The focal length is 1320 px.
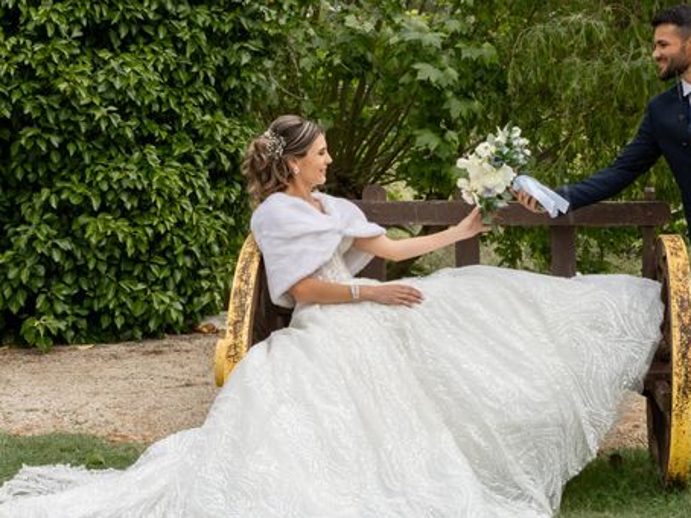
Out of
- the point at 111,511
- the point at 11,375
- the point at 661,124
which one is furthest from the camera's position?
the point at 11,375

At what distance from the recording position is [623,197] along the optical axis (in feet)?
28.0

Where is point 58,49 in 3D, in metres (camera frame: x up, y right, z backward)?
(1.21, -1.66, -7.68)

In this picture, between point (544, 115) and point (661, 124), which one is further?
point (544, 115)

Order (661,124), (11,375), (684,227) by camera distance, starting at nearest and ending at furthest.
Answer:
(661,124) → (11,375) → (684,227)

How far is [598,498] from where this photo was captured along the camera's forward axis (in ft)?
14.8

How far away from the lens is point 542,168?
8.40 metres

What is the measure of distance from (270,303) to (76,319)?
11.4 feet

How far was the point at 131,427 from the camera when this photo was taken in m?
5.96

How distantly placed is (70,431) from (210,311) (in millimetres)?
2936

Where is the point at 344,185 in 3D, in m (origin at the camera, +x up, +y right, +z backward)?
(0.54, -0.01, -9.66)

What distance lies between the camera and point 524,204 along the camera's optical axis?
4696 millimetres

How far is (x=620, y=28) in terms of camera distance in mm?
8165

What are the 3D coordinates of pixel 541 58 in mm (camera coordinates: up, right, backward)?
(1205, 1177, -7948)

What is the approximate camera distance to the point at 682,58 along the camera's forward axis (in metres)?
4.53

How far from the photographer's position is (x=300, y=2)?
8.08 m

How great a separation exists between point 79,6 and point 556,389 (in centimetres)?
454

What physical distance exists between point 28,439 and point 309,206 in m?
1.79

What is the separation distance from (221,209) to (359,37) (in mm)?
1399

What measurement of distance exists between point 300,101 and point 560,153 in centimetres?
180

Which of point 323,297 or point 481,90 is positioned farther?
point 481,90

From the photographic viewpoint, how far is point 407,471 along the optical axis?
13.1 ft

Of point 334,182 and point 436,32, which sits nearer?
point 436,32
